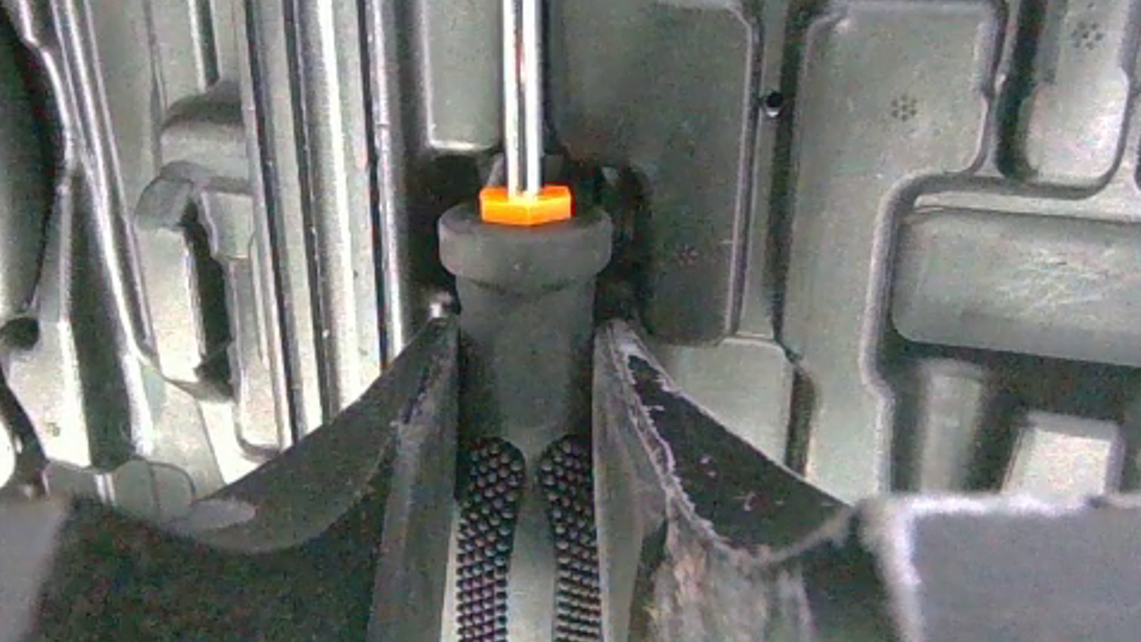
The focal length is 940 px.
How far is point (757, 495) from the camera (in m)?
0.079
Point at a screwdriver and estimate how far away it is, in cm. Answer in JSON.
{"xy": [526, 256], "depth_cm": 12.9}
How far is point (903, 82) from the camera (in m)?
0.120
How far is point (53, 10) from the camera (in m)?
0.160
